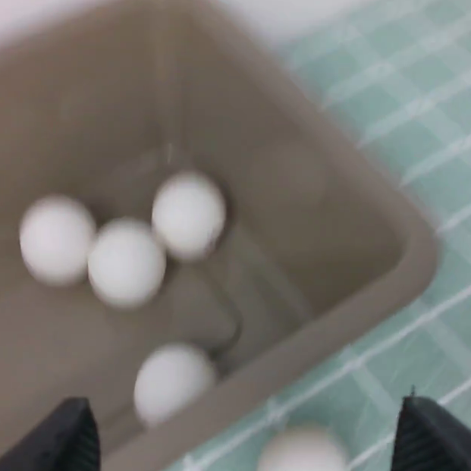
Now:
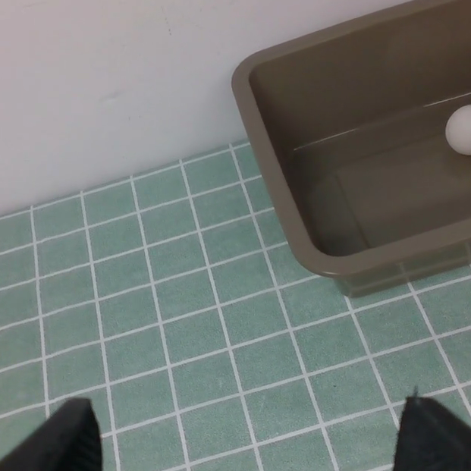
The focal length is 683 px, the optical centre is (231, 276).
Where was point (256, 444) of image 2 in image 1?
out of view
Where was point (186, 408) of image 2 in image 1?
out of view
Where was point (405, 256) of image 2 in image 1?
out of view
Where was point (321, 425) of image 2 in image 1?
out of view
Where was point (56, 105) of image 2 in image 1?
out of view
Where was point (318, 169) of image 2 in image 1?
out of view
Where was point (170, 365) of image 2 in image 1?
out of view
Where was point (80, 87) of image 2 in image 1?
out of view
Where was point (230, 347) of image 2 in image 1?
out of view
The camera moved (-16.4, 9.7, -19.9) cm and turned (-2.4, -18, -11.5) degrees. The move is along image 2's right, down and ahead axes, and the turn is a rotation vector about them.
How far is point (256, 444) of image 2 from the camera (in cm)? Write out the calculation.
In image 1: out of view, so can't triangulate
Depth ≈ 47.6 cm
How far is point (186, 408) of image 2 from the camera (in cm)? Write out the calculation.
In image 1: out of view, so can't triangulate
Depth ≈ 50.1 cm
